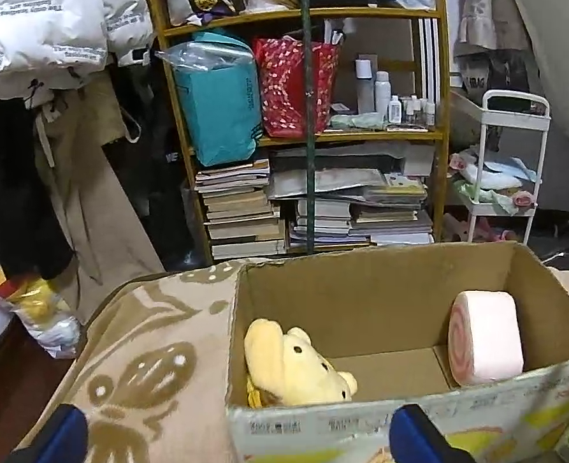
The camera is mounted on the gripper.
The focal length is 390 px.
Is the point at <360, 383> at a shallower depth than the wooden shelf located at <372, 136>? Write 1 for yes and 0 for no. 1
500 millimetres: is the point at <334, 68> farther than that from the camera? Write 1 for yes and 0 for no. 1
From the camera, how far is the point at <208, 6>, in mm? Approximately 832 millimetres.
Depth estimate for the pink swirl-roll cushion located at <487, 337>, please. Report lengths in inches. Approximately 11.0 inches.
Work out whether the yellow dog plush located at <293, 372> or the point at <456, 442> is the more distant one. The yellow dog plush located at <293, 372>.
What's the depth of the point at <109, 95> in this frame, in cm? Approximately 89.1 centimetres.
